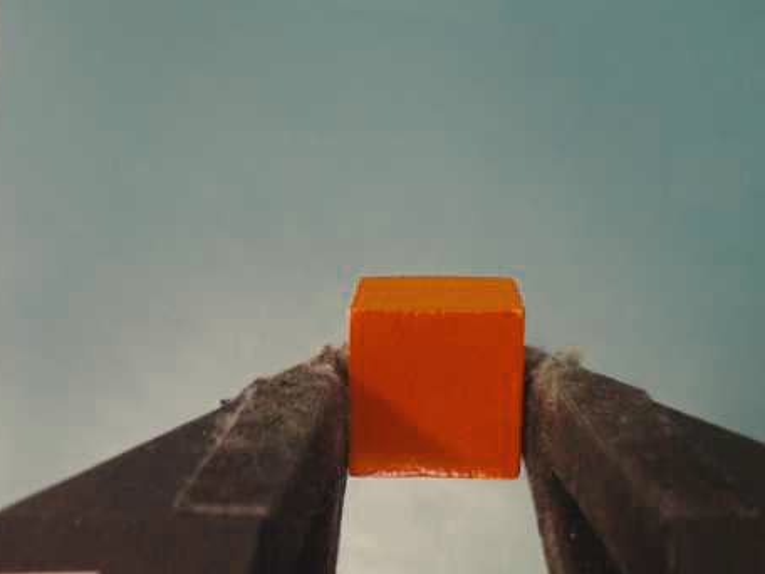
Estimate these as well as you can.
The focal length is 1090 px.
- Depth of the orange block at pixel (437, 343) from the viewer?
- Approx. 13.3 centimetres.
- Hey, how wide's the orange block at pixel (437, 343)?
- Approx. 2.1 centimetres.
